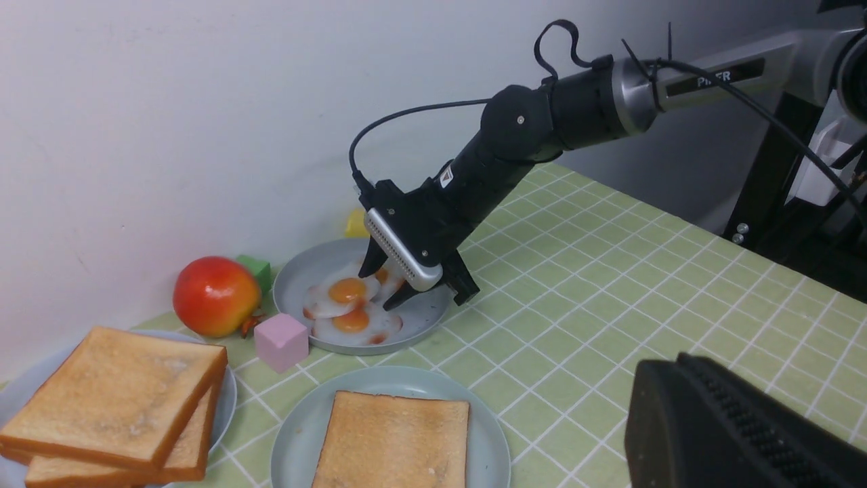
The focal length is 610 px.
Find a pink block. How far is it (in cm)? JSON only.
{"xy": [281, 333], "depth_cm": 57.1}
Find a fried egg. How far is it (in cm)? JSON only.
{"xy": [362, 327], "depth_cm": 63.5}
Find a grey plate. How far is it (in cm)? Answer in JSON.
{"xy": [389, 380], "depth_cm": 57.6}
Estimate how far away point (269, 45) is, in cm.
57.9
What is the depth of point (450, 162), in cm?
54.7
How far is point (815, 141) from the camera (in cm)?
80.6
